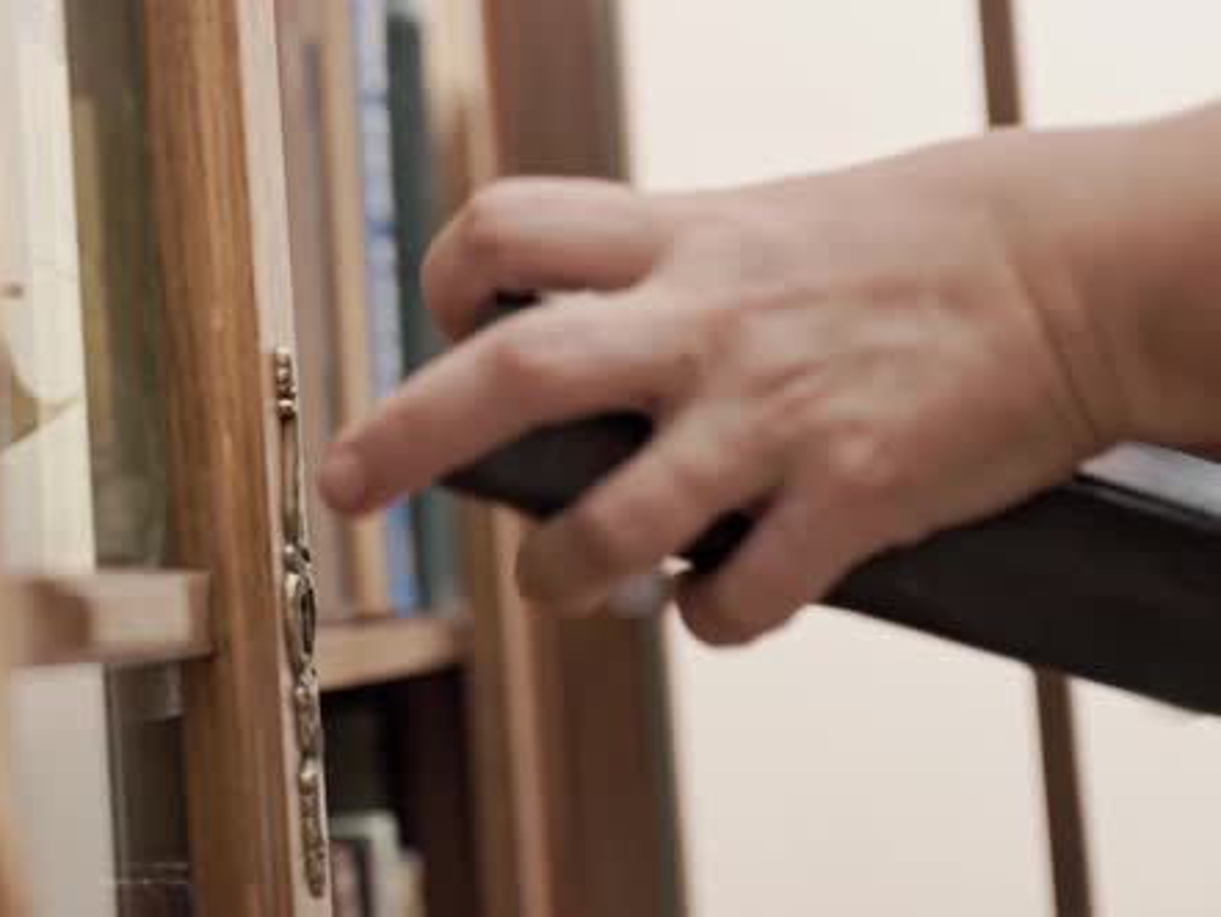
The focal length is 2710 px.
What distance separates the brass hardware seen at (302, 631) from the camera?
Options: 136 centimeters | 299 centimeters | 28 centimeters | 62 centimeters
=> 62 centimeters
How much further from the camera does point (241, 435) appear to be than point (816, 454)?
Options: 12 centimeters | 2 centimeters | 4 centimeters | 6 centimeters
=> 12 centimeters
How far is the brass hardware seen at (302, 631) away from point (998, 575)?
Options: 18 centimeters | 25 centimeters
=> 18 centimeters
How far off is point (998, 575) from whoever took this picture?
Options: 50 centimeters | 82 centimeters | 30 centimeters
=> 50 centimeters
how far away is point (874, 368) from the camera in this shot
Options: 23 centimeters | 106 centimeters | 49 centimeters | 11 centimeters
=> 49 centimeters
